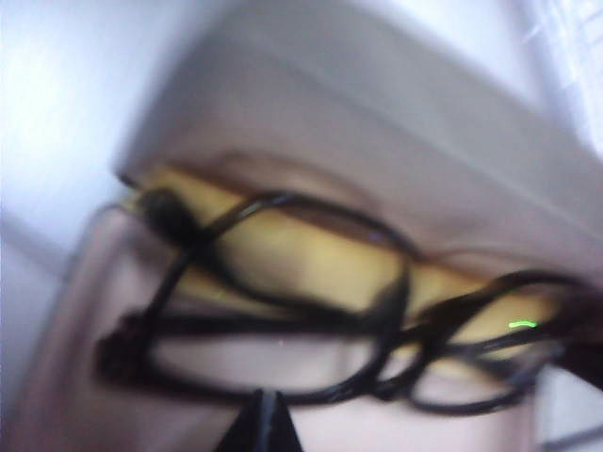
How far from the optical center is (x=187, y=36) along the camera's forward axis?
0.11 meters

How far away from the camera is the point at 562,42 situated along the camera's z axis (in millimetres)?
187

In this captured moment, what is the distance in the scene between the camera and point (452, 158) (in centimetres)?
15.7

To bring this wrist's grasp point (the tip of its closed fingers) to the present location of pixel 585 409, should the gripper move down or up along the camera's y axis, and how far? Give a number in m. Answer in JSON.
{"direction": "down", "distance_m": 0.047}

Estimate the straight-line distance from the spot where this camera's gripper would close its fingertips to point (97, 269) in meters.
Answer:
0.05

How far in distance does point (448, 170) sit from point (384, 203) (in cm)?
3.1

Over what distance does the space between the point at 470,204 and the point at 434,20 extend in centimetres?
6.9

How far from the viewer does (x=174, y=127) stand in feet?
0.37

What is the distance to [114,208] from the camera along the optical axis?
10.5 centimetres

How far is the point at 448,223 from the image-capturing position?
15.8cm

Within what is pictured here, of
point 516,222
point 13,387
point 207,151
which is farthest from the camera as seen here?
point 516,222

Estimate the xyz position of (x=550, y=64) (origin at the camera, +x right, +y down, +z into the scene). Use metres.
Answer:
(0.103, -0.070, 0.184)

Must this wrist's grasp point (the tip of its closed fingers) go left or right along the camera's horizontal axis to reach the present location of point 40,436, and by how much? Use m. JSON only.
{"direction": "left", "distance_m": 0.052}

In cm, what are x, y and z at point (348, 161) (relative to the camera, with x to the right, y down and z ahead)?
(1.2, -2.1, 13.7)

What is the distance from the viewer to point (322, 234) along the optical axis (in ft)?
0.44

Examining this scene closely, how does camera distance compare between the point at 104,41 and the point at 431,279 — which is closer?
the point at 104,41

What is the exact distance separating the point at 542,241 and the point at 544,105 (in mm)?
58

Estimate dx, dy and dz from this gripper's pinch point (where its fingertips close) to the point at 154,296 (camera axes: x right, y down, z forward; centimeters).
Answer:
(-3.1, -2.0, 1.5)

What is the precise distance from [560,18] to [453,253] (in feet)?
0.39

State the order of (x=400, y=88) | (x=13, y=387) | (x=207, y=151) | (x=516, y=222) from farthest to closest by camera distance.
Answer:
(x=516, y=222), (x=400, y=88), (x=207, y=151), (x=13, y=387)

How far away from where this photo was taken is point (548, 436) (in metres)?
0.19

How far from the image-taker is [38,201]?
0.316ft

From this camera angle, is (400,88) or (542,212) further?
(542,212)

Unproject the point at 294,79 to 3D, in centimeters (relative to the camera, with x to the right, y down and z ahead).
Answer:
(-0.5, -4.4, 12.8)

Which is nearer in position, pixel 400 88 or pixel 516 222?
pixel 400 88

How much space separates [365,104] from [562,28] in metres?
0.11

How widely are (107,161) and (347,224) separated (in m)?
0.07
